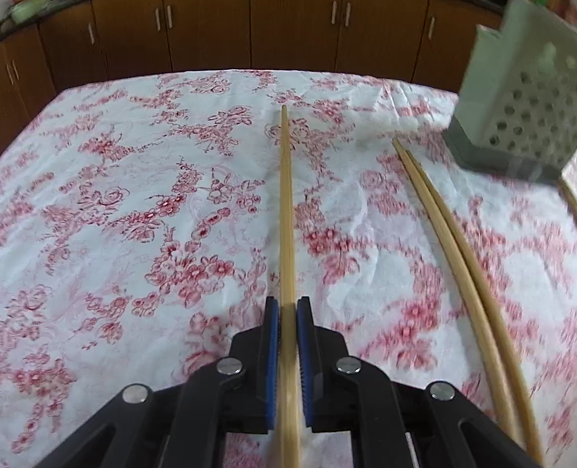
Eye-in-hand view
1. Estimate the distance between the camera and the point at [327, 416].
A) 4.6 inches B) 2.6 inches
B) 2.6 inches
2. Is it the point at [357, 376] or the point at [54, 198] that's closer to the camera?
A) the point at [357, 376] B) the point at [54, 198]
A) the point at [357, 376]
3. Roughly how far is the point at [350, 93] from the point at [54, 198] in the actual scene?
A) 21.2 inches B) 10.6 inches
B) 10.6 inches
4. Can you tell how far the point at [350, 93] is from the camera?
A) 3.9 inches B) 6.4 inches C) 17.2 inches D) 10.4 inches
D) 10.4 inches
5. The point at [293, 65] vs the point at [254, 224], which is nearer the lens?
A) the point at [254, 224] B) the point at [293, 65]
A) the point at [254, 224]
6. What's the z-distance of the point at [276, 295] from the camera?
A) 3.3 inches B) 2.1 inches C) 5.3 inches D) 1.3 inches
C) 5.3 inches
